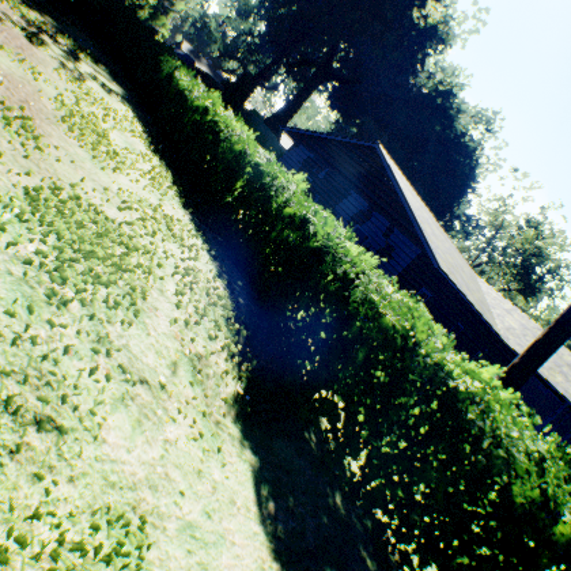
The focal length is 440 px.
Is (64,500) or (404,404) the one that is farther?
(404,404)

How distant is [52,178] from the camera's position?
6.29m

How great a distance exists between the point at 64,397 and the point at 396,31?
129 ft

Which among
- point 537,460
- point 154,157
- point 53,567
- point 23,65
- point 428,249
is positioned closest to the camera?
point 53,567

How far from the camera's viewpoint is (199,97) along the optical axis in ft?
49.0

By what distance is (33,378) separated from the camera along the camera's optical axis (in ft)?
13.5

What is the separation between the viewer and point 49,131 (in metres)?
7.62

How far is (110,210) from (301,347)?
4331 millimetres

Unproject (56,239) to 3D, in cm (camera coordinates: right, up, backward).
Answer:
(-285, 60, -537)

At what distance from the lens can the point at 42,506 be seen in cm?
389

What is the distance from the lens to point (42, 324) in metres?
4.41

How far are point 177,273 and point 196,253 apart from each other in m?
1.61

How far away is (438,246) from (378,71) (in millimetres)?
34259

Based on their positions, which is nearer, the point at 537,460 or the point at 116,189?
the point at 537,460

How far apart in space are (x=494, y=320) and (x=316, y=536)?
20.2m

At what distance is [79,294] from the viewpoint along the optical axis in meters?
4.94

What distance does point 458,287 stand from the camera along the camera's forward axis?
54.7ft

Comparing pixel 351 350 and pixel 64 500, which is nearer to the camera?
pixel 64 500

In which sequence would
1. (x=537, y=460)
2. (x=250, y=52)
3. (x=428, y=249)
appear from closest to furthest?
(x=537, y=460)
(x=428, y=249)
(x=250, y=52)

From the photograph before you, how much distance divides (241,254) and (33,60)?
7201mm

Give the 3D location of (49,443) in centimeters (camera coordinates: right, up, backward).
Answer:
(-210, -137, -406)

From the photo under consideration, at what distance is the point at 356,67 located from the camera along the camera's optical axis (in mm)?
51219

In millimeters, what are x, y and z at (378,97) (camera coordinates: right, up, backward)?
(10890, 22161, -48516)
